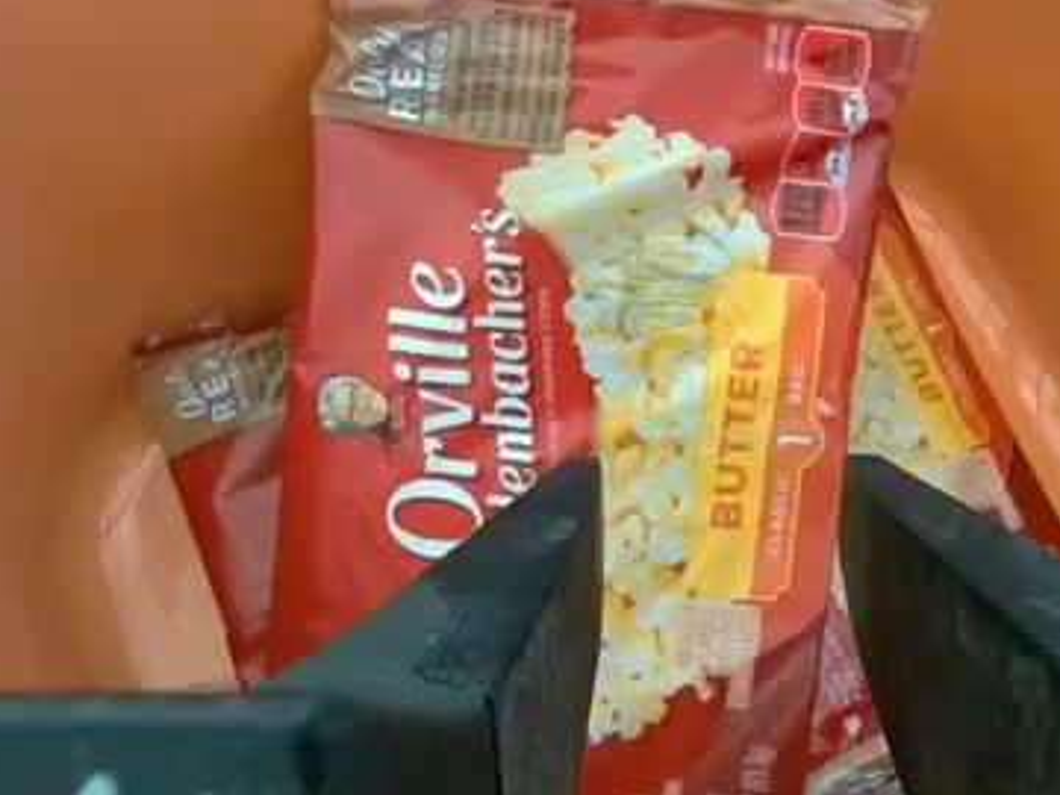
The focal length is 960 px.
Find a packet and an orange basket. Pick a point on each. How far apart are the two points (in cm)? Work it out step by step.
Packet: at (608, 104), depth ≈ 17.5 cm
Orange basket: at (4, 116), depth ≈ 16.5 cm
Gap across the image ≈ 10.5 cm
Depth gap = 17.5 - 16.5 = 1.0 cm
Total distance = √(gap across the image² + depth gap²) = √(10.5² + 1.0²) = 10.5 cm
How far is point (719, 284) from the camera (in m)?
0.177
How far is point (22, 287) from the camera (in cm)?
19.1
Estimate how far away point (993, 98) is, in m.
0.249
